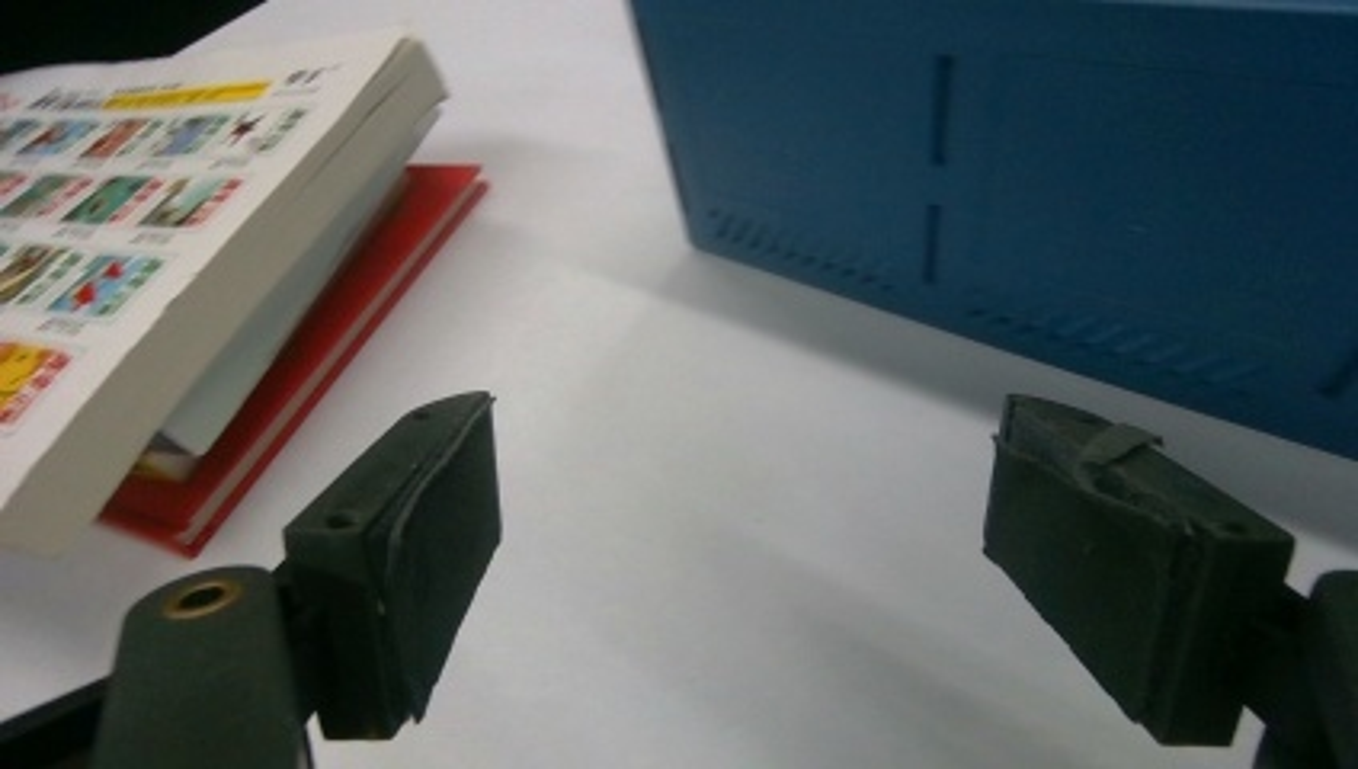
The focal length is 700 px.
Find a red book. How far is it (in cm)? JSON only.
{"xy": [171, 511], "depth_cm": 20.0}
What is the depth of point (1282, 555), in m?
0.061
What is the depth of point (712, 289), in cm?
22.3
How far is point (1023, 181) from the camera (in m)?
0.146
